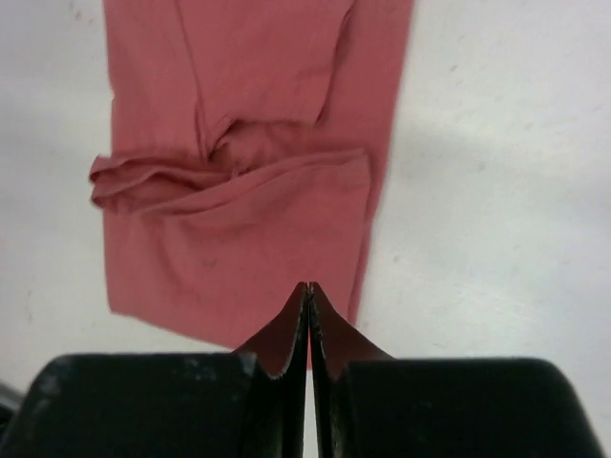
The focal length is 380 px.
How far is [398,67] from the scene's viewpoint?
0.26 metres

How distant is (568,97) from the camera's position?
0.24 m

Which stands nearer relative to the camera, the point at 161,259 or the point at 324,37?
the point at 324,37

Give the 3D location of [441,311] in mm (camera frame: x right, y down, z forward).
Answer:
(104, 62, 303)

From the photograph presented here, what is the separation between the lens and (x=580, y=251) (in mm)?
265

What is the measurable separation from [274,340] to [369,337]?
0.825ft

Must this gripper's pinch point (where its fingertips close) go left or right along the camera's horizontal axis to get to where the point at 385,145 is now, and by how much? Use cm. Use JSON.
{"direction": "right", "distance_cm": 5.5}

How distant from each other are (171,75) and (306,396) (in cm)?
29.8

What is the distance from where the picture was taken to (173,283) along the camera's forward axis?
355 mm

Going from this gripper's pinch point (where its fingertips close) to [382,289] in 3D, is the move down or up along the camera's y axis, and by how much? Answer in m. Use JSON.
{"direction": "down", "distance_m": 0.027}

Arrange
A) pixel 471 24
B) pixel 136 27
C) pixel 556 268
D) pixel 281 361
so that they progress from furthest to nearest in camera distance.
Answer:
1. pixel 136 27
2. pixel 556 268
3. pixel 471 24
4. pixel 281 361

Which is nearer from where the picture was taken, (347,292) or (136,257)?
(347,292)

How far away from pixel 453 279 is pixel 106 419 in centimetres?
29.4

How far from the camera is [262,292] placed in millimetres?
329

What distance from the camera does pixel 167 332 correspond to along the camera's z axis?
387 millimetres

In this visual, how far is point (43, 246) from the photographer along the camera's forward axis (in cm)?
40.6

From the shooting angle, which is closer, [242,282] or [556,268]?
[556,268]

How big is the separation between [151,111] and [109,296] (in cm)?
19.5

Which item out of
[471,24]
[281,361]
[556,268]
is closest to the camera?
[281,361]

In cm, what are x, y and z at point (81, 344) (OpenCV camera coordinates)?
(-26.6, 12.6, 42.7)

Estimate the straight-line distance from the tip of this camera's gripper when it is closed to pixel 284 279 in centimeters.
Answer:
17.3

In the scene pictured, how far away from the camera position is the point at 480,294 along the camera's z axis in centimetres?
29.1

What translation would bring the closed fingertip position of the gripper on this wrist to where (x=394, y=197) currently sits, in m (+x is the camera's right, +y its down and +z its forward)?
(0.065, -0.047, 0.142)

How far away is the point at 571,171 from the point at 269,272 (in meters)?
0.24

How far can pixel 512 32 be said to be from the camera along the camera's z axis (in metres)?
0.24

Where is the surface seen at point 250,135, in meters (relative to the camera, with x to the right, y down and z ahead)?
(-0.049, -0.078, 0.297)

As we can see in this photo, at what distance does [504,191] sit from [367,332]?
6.23 inches
